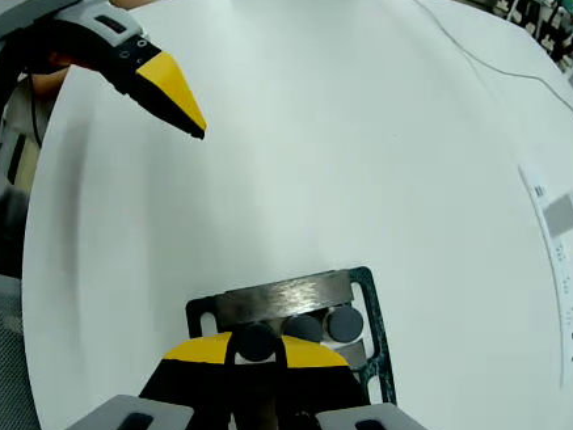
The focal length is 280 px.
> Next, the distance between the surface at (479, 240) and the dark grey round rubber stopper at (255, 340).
22.9 centimeters
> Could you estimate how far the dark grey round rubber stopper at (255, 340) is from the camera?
12.0 centimeters
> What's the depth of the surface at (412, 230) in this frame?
22.3 centimeters
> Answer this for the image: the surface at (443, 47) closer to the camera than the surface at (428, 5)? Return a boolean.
true
